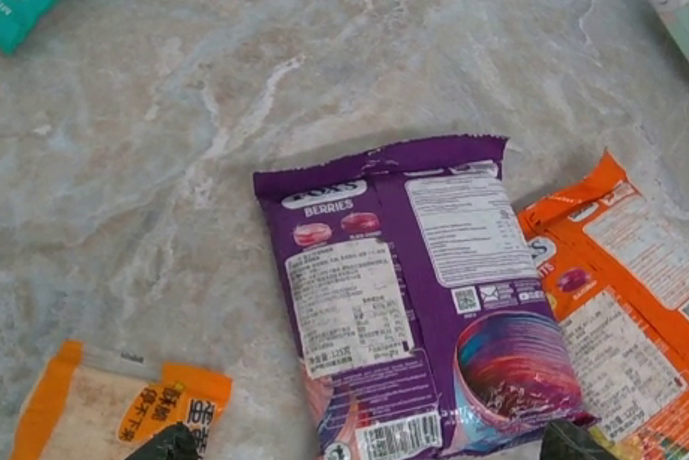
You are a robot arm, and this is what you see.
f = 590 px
Copying the photo's arrangement of the tiny orange packet at (93, 436) and the purple packet at (408, 309) onto a shelf, which side would the tiny orange packet at (93, 436) occupy, right or left? -> left
If you crop this photo a little at a time from the bottom edge, which of the orange-red packet at (647, 324) or the tiny orange packet at (93, 436) gets cut off first? -> the tiny orange packet
Zoomed in at the bottom of this image and scrolling up, which of the orange-red packet at (647, 324) or the tiny orange packet at (93, 436) comes into view first? -> the tiny orange packet
Slicing the image top to bottom at a point between the purple packet at (408, 309) and the tiny orange packet at (93, 436), would the purple packet at (408, 309) be in the left or right half? -> right
